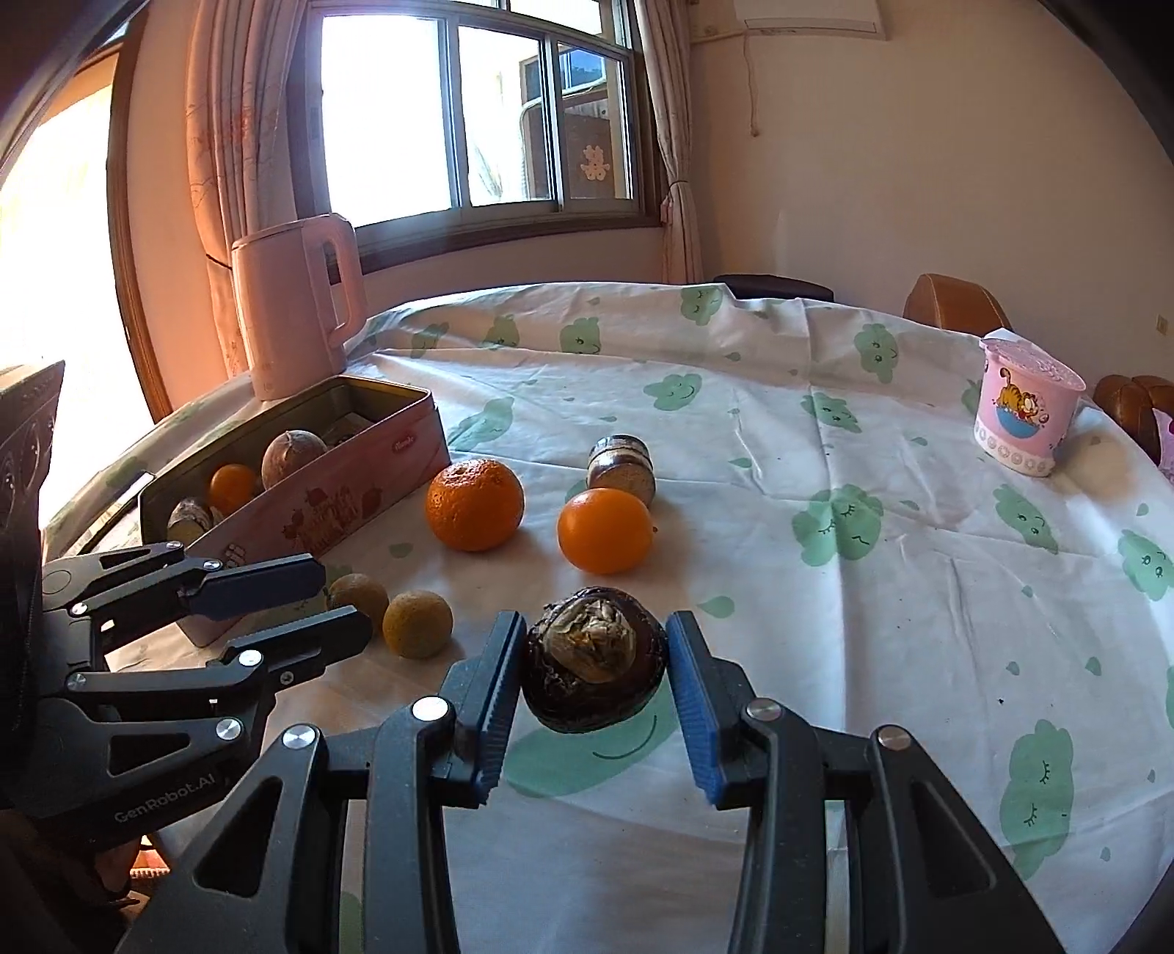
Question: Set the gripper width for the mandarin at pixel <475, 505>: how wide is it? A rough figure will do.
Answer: 5 cm.

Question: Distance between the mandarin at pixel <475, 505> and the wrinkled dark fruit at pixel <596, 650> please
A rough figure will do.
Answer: 11 cm.

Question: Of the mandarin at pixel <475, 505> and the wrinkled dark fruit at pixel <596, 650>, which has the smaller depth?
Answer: The wrinkled dark fruit.

